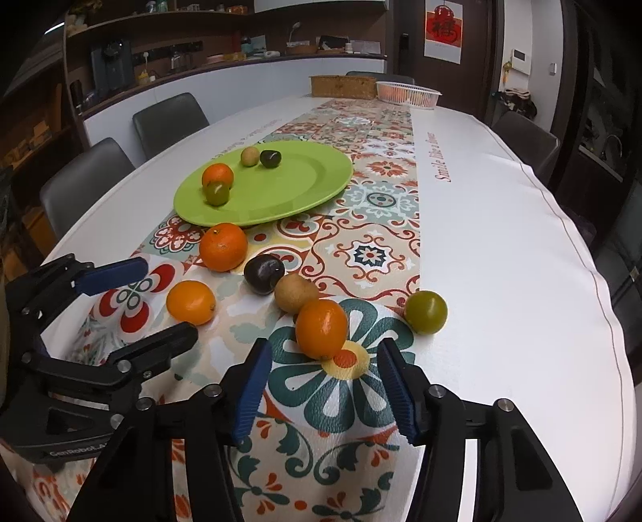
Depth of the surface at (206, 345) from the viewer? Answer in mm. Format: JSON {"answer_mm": 149}
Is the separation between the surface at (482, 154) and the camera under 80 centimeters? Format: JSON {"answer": true}
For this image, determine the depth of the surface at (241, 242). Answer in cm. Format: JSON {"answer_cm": 18.3}
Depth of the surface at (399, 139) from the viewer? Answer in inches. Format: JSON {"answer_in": 16.2}
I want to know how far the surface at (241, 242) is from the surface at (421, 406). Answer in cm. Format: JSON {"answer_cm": 16.4}
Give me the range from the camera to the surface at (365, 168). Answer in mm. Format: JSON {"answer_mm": 311}
